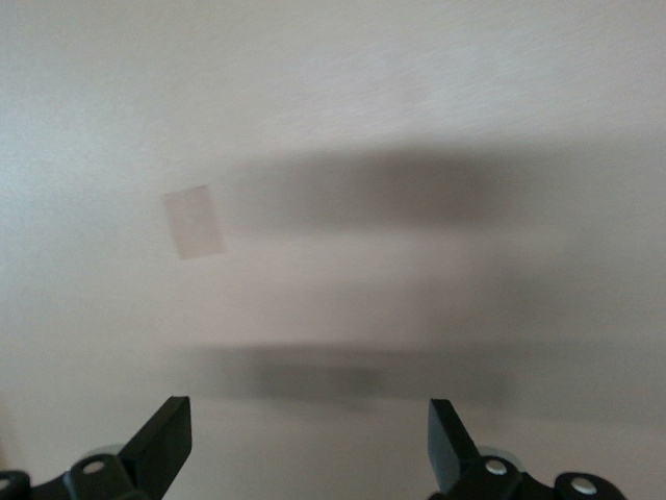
Out of pixel (364, 423) and pixel (406, 252), closest to the camera is pixel (406, 252).
Out of pixel (240, 320) and pixel (496, 298), closest to the camera is pixel (496, 298).
Relative to the camera, pixel (248, 238) sits at a depth of 0.17 m.
The image puts pixel (334, 303) at a depth of 0.17 m.
Measured from the camera, pixel (26, 75) is 0.17 m away.
